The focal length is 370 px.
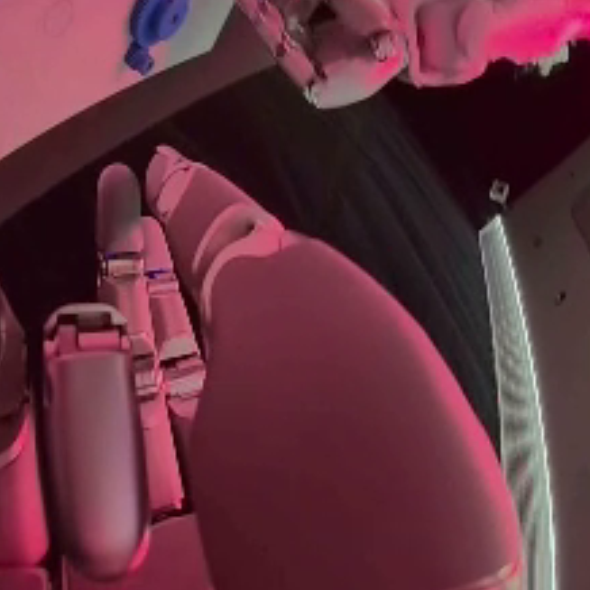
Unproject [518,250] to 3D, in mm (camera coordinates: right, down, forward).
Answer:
(1879, -292, 2778)

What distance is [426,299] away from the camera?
1664 millimetres

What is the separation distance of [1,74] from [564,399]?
2351mm

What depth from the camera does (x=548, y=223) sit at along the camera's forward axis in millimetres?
2624

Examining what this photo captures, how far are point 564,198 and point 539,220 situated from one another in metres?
0.261

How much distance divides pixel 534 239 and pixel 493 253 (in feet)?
1.373

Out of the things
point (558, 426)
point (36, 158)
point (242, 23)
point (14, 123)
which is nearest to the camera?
point (14, 123)

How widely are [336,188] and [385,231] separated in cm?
34.0

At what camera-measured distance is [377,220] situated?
1544mm

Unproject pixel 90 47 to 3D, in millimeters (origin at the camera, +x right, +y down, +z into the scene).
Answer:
(-147, -148, 218)

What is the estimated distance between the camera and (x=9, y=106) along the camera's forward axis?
7.06 inches

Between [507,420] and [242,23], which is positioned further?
[507,420]

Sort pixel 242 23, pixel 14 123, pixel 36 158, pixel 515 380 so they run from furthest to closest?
1. pixel 515 380
2. pixel 242 23
3. pixel 36 158
4. pixel 14 123

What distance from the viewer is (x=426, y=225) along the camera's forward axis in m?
2.106

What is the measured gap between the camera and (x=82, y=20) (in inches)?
7.50

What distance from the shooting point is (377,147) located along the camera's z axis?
6.365 ft

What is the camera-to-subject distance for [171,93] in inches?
17.11

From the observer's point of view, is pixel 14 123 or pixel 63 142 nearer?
pixel 14 123

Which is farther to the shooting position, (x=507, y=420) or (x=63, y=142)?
(x=507, y=420)

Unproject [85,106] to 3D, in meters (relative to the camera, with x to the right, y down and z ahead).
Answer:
(-0.177, -0.131, 0.264)

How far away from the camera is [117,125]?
1.177ft

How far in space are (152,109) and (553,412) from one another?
2.195 meters

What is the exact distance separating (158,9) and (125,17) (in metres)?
0.026
